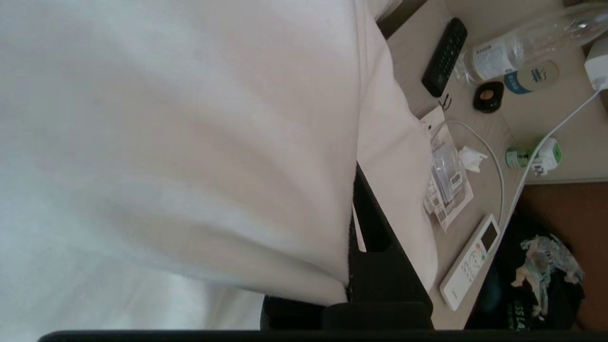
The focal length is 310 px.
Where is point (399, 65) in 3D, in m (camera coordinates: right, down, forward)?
(0.153, -0.170, 0.490)

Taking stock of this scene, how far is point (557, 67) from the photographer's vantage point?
0.537 meters

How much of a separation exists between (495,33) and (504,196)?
0.327 metres

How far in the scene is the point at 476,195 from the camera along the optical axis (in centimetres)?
57.7

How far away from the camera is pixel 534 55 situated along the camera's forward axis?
0.495 metres

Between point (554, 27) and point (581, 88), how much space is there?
5.96 inches

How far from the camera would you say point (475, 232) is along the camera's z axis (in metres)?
0.547

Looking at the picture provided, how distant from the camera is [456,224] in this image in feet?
1.742

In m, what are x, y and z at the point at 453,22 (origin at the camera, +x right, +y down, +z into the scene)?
(0.279, -0.280, 0.568)

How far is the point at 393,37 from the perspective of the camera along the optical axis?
1.599ft

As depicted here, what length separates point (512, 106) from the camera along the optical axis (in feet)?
2.092

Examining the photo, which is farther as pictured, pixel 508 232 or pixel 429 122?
pixel 508 232

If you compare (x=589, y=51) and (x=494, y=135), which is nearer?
(x=589, y=51)

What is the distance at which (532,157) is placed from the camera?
583 millimetres

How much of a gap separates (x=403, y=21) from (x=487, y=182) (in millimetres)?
351

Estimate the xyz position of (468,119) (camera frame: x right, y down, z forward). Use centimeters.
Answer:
(31.6, -9.9, 58.5)

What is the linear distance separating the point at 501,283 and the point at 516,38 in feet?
1.471

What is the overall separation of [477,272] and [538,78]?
37.9 centimetres

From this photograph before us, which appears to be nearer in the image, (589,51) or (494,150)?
(589,51)

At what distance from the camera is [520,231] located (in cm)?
66.0

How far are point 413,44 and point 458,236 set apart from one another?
0.340 metres
